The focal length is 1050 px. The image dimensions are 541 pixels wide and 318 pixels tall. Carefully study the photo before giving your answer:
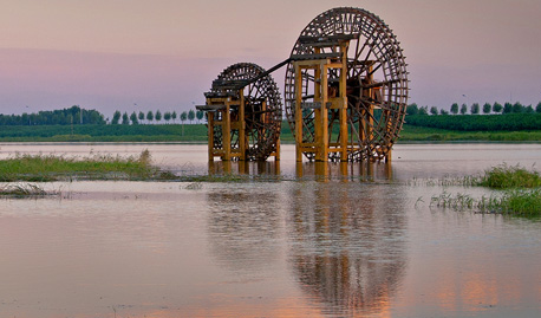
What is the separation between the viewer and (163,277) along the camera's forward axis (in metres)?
16.1

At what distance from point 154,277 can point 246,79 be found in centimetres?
4769

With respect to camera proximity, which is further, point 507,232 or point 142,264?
point 507,232

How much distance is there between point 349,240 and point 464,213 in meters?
7.78

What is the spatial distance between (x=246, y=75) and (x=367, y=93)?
871 cm

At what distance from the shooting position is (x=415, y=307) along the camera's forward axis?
44.5 ft

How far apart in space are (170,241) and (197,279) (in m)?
5.46

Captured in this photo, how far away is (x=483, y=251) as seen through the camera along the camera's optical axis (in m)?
19.9

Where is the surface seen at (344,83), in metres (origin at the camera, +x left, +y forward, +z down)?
(-3.64, 53.41, -3.77)

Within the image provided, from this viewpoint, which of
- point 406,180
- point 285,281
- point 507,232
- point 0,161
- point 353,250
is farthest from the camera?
point 0,161

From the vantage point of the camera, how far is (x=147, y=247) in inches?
795

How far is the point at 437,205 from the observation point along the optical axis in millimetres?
31208

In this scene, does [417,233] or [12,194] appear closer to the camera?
[417,233]

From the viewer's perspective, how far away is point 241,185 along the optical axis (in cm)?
4213

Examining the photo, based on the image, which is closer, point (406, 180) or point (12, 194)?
point (12, 194)

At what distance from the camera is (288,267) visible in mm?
17217

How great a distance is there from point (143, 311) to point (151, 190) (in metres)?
26.1

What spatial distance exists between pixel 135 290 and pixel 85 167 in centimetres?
4118

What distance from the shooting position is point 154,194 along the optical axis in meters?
36.8

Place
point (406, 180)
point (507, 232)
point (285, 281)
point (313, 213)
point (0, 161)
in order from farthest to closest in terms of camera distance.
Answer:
point (0, 161) > point (406, 180) > point (313, 213) > point (507, 232) > point (285, 281)

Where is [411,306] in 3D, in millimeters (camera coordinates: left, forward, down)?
(-1778, 13635, 1879)

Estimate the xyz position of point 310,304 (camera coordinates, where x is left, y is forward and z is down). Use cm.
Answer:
(-50, 1361, 187)

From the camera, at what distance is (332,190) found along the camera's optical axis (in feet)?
124
